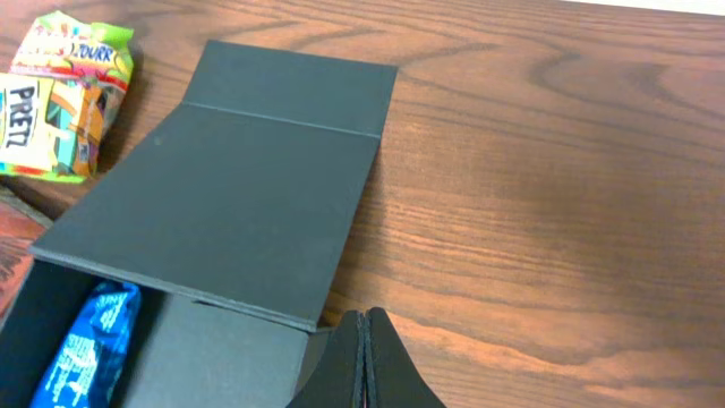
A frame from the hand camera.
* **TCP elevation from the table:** 200 millimeters
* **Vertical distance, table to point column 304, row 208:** 45 millimeters
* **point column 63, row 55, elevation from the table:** 30 millimeters
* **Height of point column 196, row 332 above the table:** 0 millimeters
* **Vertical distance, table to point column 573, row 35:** 0 millimeters
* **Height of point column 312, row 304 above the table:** 77 millimeters
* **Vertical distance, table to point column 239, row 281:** 75 millimeters
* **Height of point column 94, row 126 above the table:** 32 millimeters
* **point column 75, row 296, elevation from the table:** 38 millimeters
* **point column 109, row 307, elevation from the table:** 41 millimeters
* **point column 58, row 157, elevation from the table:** 43 millimeters
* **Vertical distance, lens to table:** 301 millimeters
